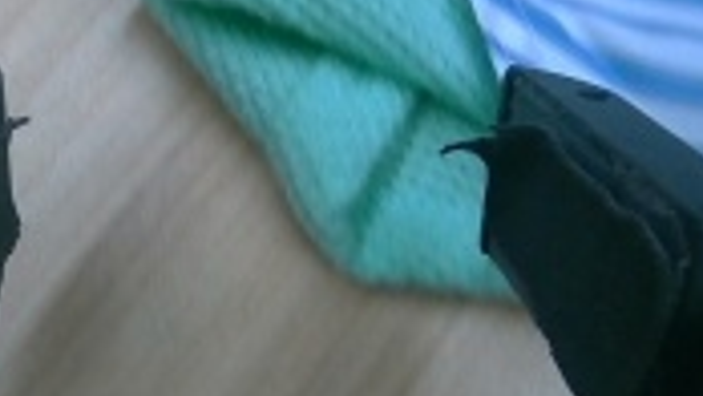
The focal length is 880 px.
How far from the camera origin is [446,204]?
0.414 feet

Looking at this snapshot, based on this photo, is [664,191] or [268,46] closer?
[664,191]

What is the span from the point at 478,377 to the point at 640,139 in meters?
0.05

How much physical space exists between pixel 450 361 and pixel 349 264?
0.060 feet

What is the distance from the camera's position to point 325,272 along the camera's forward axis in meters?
0.12

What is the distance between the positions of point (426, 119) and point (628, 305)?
49 mm

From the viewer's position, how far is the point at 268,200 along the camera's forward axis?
12.6 centimetres

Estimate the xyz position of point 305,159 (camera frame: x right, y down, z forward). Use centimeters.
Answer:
(-0.7, -0.5, 12.2)

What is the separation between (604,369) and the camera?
85 mm

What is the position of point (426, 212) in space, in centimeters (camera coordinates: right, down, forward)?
(1.0, 0.2, 12.6)

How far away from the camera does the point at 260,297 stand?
0.12 metres

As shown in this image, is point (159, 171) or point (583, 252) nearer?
point (583, 252)

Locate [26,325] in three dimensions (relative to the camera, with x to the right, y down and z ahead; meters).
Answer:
(-0.044, 0.017, 0.113)

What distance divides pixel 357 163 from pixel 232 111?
2.0 centimetres

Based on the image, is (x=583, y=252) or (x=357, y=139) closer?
(x=583, y=252)

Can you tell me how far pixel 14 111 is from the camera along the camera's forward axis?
0.12 metres

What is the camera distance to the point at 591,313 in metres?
0.09

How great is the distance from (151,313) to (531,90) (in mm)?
57

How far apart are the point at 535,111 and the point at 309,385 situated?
0.05m

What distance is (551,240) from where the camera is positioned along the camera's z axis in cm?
9.3

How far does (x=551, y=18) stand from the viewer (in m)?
0.12
